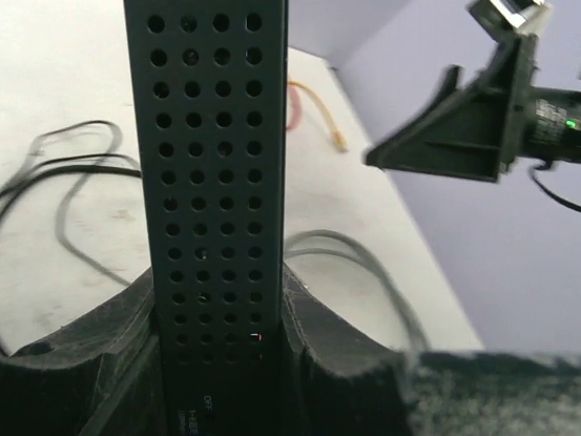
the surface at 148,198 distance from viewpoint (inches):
3.1
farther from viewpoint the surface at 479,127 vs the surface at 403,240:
surface at 403,240
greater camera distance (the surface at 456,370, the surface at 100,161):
surface at 100,161
